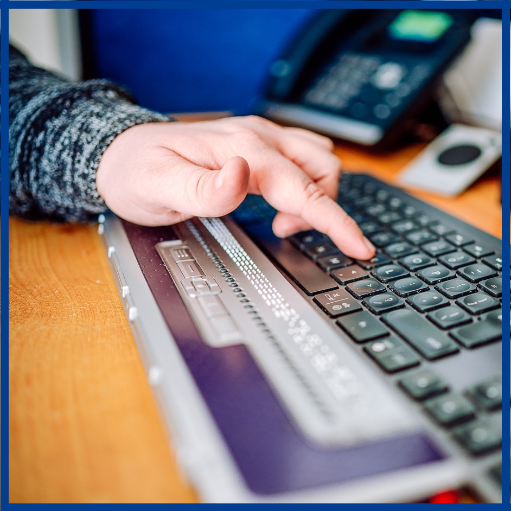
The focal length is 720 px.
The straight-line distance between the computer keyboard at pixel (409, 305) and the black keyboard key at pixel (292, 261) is 9.7 centimetres.
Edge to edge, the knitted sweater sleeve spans 13.0 centimetres.
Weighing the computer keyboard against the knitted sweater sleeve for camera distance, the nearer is the computer keyboard.
